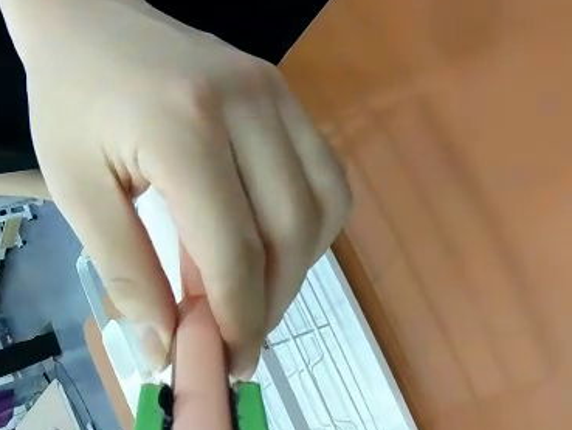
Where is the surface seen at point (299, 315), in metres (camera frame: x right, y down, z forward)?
(0.017, 0.112, 0.627)

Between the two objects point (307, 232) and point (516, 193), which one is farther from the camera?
point (516, 193)

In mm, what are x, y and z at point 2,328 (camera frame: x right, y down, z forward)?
(-3010, 1169, 5398)

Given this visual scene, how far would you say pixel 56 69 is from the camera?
223 millimetres

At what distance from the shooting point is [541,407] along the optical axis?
42.6 cm

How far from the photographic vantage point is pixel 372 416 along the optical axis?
57.2 centimetres

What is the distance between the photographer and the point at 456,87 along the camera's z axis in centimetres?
44.6

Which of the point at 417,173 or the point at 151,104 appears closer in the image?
the point at 151,104

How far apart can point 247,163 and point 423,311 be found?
0.34 metres

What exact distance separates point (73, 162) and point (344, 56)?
1.185 feet

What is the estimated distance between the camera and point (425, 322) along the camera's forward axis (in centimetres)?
50.9

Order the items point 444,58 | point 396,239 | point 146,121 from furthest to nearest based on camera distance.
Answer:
point 396,239 → point 444,58 → point 146,121

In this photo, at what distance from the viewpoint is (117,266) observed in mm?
216

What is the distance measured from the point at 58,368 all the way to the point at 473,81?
4428mm

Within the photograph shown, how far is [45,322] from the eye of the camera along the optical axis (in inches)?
165.61

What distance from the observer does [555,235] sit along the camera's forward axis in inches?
15.92

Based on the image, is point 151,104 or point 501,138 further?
point 501,138

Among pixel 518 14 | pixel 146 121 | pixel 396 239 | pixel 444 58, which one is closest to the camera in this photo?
pixel 146 121

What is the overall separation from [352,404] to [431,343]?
13.8 cm

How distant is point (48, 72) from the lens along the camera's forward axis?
8.82 inches

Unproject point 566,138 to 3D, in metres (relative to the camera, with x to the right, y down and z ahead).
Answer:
(0.210, -0.060, 0.386)

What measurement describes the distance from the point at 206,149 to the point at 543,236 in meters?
0.31

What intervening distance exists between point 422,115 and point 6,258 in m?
5.11
